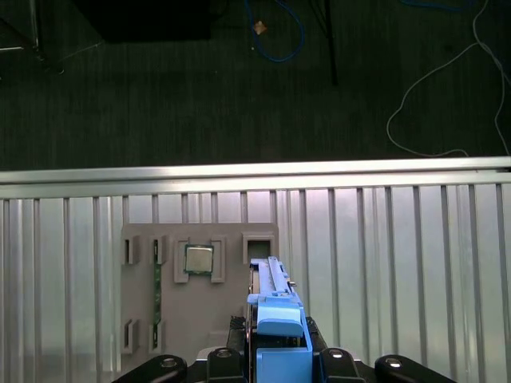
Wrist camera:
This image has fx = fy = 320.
How wide is the small chip @ (x=197, y=254), for grasping purposes? A rough figure will do. Use a full sentence.
The width of the small chip @ (x=197, y=254) is 34 mm.
Give me the depth of the small chip @ (x=197, y=254). A rough figure will do. Use a full sentence.
The distance between the lens and the small chip @ (x=197, y=254) is 402 mm.
